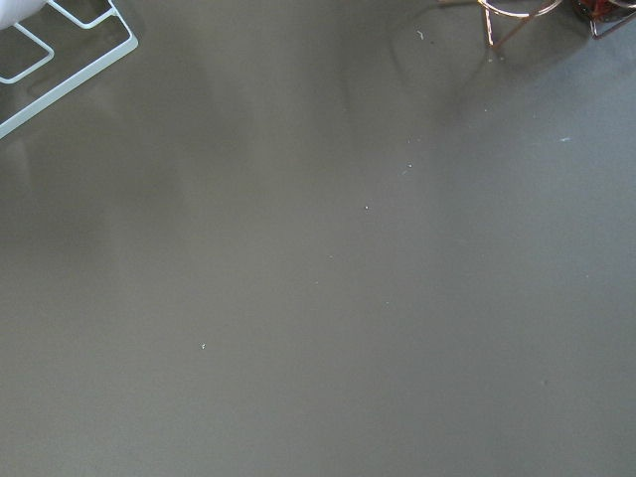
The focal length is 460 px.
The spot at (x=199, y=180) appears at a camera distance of 14.5 in.
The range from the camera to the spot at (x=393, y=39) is 14.8 in.
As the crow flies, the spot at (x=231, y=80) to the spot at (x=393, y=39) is 5.3 in.
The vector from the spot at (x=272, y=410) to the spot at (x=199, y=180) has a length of 7.6 in.
